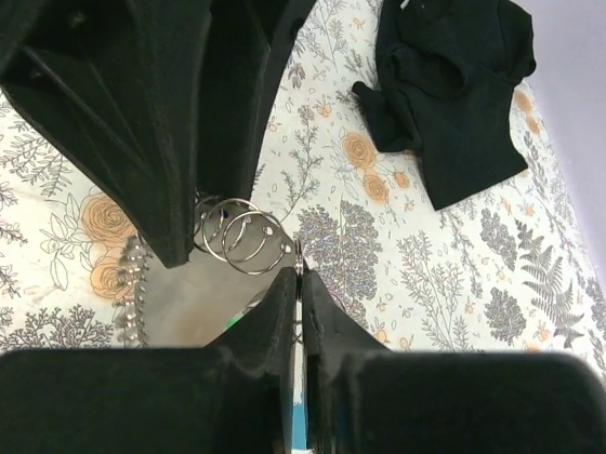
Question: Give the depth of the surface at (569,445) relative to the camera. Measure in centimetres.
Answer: 3.0

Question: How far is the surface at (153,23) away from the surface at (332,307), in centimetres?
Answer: 7.6

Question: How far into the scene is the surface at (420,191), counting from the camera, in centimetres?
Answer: 43.8

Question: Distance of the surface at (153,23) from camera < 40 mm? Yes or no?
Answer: no

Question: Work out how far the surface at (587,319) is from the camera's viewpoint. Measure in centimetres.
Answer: 50.7

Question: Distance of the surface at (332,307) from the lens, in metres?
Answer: 0.106

